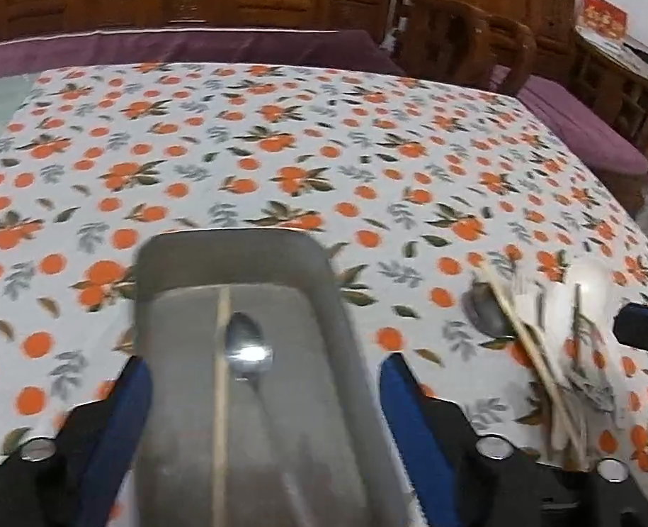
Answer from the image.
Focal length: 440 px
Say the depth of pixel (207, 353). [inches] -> approximately 10.5 in
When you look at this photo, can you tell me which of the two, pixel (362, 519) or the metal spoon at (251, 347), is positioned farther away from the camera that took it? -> the metal spoon at (251, 347)
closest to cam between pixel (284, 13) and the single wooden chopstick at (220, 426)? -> the single wooden chopstick at (220, 426)
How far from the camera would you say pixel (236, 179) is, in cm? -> approximately 40.2 cm
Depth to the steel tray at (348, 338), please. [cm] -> approximately 25.0 cm
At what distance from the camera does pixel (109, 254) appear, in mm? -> approximately 307 mm
